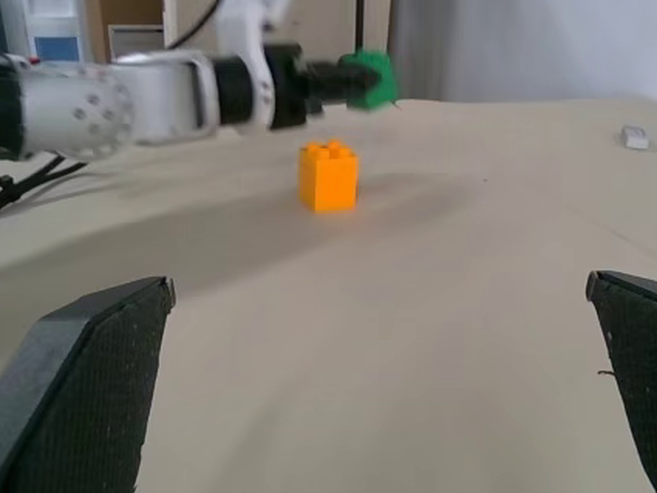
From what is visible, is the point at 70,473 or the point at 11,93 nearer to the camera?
the point at 70,473

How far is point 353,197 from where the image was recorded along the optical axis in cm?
43.2

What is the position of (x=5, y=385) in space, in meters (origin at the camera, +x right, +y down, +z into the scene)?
(-0.035, 0.015, 0.067)

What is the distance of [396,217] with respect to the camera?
423mm

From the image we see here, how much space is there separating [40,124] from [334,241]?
180mm

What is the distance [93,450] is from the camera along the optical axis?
0.238 ft

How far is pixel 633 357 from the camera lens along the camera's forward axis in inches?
3.45

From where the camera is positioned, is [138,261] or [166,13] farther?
[166,13]

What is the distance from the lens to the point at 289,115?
1.402 ft

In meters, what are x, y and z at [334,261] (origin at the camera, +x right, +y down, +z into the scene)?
(0.004, 0.009, 0.362)

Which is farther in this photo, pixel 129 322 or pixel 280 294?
pixel 280 294

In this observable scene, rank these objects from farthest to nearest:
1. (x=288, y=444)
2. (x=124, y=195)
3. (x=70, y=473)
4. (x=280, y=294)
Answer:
(x=124, y=195) > (x=280, y=294) > (x=288, y=444) > (x=70, y=473)

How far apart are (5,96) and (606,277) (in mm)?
324

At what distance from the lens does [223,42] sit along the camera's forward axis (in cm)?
41.4

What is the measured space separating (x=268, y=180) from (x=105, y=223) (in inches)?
5.10

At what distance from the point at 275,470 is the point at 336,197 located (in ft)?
0.791

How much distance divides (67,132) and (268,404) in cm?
20.3

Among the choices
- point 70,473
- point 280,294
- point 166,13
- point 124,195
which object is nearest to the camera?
point 70,473

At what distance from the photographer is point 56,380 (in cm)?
6.7

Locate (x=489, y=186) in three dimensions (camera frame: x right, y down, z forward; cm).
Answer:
(13.1, -4.9, 48.9)

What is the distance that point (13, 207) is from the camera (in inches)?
16.10

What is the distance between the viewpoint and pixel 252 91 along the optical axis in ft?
1.317
